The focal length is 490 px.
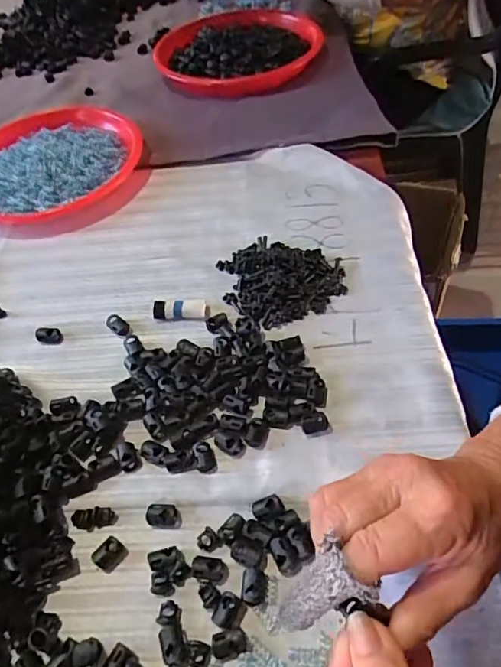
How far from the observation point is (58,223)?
55.1 centimetres

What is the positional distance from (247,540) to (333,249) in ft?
0.91

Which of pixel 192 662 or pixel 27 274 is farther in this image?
pixel 27 274

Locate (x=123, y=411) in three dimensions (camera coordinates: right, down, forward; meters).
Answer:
(-0.100, 0.062, 0.391)

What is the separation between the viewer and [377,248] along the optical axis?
471 millimetres

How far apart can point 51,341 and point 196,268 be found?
15.2 centimetres

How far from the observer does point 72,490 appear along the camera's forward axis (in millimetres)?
358

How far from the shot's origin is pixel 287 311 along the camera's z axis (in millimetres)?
437

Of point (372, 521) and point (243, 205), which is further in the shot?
point (243, 205)

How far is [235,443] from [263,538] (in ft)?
0.23

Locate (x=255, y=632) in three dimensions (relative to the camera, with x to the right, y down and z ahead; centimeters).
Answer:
(0.3, 18.0, 29.6)

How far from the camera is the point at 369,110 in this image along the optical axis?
0.56 metres

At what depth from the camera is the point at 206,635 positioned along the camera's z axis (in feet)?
0.97

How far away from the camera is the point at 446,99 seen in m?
0.72

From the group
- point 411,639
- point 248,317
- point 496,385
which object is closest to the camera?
point 411,639

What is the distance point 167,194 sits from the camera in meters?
0.57

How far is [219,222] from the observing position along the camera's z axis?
0.52 meters

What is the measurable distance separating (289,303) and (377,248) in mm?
106

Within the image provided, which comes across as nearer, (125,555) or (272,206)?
(125,555)

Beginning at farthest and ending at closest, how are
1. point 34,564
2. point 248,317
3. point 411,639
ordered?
point 248,317 > point 34,564 > point 411,639

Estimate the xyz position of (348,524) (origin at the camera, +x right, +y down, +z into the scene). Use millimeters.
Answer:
(46, 89, 229)

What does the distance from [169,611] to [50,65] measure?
78.4 centimetres

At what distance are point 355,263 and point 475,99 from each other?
0.45 metres
